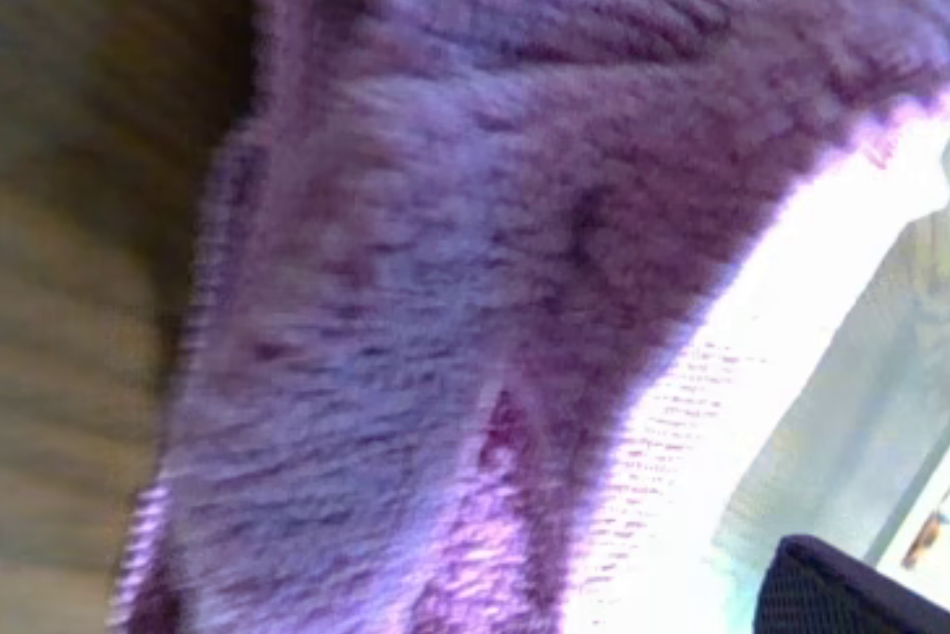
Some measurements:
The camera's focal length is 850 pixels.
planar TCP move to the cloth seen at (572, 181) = right by 2 centimeters and up by 5 centimeters
